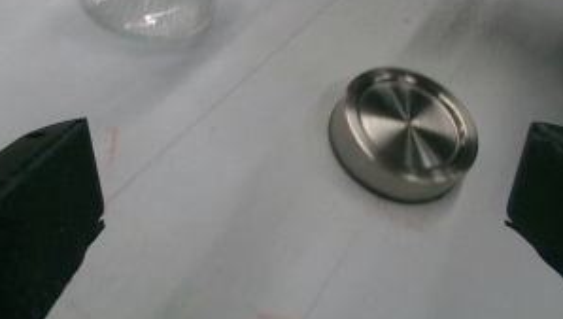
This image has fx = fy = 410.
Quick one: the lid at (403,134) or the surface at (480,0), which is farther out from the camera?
the surface at (480,0)

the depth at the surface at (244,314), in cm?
around 15.2 centimeters

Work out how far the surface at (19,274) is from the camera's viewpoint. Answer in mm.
around 62 millimeters

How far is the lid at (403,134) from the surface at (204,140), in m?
around 0.094 meters

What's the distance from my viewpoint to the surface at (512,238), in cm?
around 20.1 centimeters

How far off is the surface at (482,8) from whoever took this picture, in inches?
around 12.4 inches

